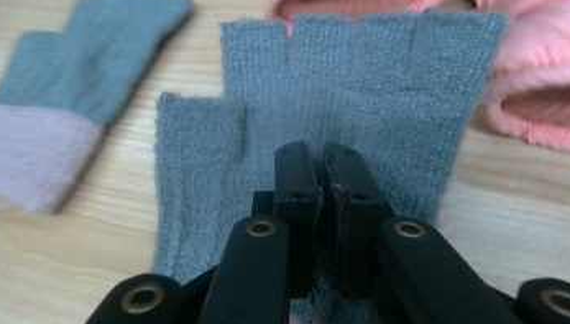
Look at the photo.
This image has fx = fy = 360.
Can you estimate how far the twin at 71,66 is from the knit at 358,66? 18.5 cm
Checking: how far is the spot at 490,101 from my camera right now? 13.9 cm
What's the range from the camera to the knit at 358,66? 10.1 cm
I'd like the distance from the camera to the spot at 197,163. 10.4 cm
I need to know: is the pink gloves at 556,51 over 19 cm from the camera? No
Guess how far the twin at 71,66 is from the lens. 20.9 cm
Which sits closer to the camera, the spot at 117,37 or the spot at 59,201, in this frame? The spot at 59,201
